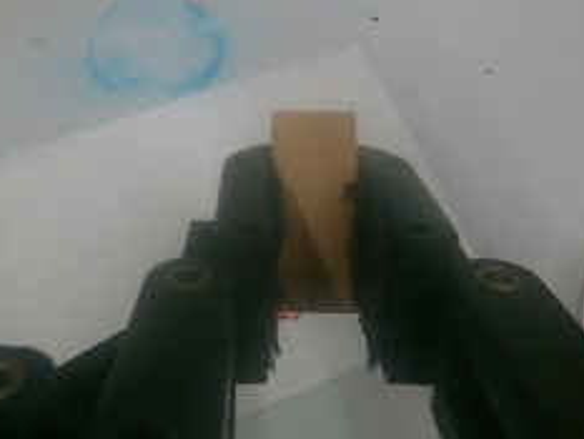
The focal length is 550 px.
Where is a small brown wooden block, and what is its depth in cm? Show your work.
Position in the image: (314, 134)
Edges: (314, 114), (314, 309)
Span in pixels = 309 - 114 = 195 px
True span ≈ 3.4 cm
Distance = focal length * true span / span in pixels = 550 * 3.4 / 195 = 9.6 cm
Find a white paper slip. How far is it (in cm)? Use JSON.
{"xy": [58, 222], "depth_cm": 16.7}
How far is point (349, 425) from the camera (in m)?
0.148
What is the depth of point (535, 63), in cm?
19.5
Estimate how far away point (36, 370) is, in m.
0.060
